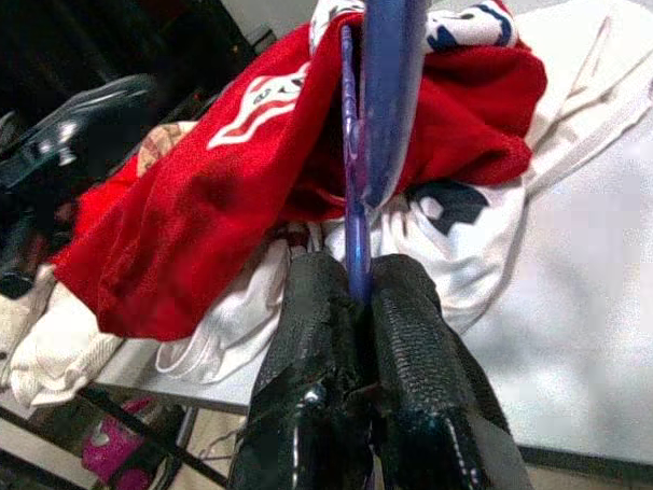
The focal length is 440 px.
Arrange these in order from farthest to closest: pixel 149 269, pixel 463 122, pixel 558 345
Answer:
pixel 149 269 > pixel 463 122 > pixel 558 345

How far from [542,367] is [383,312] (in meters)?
0.135

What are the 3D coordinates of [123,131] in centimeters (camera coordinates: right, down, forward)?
(-10.2, -5.7, 21.6)

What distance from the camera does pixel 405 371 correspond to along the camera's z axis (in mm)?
61

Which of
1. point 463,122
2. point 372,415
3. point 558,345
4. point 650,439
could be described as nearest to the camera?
point 372,415

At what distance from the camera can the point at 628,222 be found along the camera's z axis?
0.658 ft

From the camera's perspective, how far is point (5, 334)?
451mm

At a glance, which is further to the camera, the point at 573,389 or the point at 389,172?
the point at 573,389

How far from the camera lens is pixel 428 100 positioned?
21.6 centimetres

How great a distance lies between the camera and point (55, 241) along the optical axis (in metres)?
0.231

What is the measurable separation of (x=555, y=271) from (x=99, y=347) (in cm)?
39.4

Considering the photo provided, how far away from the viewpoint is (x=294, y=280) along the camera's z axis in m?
0.082

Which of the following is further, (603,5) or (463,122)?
(603,5)

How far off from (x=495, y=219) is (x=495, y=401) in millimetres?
185

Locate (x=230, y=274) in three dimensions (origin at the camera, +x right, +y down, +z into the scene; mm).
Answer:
(-60, 18, 268)

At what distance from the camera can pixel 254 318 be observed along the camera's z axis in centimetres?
27.5

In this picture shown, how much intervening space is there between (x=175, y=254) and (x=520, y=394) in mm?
198

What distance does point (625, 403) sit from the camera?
0.492 ft

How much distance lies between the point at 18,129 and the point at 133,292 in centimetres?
11.3

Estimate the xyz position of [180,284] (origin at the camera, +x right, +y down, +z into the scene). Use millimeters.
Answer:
(-90, 25, 268)

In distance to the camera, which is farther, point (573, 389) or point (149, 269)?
point (149, 269)

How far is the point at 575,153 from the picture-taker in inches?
9.63

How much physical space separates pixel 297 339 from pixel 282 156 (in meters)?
0.164
